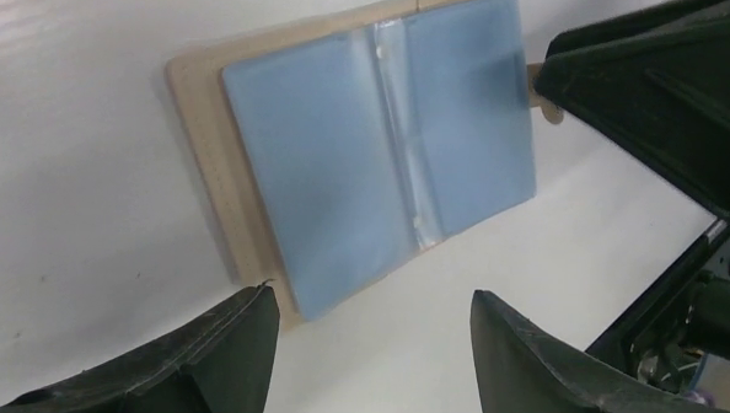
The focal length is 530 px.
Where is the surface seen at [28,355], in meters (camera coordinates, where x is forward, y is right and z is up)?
(0.155, -0.097, -0.043)

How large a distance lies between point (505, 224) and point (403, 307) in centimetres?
7.4

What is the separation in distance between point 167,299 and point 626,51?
17.0 cm

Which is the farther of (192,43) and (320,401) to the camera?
(320,401)

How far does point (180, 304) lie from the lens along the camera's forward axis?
0.179 m

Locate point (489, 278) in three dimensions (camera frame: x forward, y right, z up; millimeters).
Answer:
(273, 65, -38)

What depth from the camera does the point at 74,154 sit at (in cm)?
15.5

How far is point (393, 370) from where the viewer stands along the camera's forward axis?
0.243m

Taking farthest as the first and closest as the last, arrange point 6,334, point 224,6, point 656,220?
point 656,220
point 224,6
point 6,334

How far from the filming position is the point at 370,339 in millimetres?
232

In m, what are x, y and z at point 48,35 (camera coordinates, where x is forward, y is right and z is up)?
(0.147, -0.084, 0.045)

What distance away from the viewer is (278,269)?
0.652 ft

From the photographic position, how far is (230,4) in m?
0.174

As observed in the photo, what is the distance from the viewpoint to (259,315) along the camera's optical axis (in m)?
0.130

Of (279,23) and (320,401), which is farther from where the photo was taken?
(320,401)

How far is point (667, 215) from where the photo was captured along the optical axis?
38.3cm

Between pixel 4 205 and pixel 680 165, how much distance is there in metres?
0.204

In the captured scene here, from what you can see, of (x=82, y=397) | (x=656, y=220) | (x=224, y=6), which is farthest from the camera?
(x=656, y=220)

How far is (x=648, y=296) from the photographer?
388mm

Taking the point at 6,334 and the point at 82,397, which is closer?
the point at 82,397

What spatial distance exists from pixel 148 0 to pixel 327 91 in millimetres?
64

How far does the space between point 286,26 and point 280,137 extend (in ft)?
0.122

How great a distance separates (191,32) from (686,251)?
41.1cm
